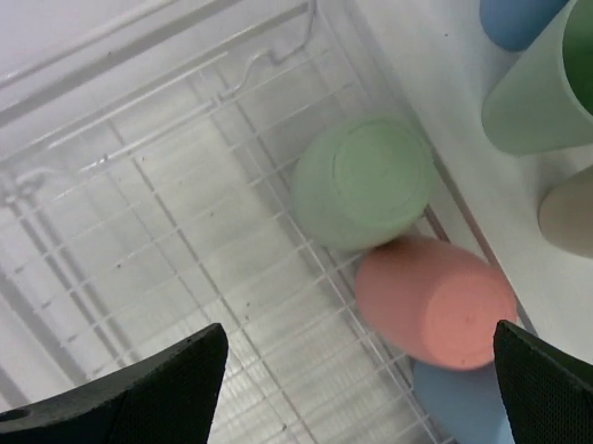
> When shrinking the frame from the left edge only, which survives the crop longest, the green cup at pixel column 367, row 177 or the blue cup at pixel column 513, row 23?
The blue cup.
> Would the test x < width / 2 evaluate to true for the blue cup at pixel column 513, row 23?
No.
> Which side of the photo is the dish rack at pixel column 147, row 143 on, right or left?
Left.
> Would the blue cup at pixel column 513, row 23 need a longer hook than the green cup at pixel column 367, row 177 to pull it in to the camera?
Yes.
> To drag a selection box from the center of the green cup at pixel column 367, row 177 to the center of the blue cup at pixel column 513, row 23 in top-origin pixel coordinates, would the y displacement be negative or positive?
Negative.
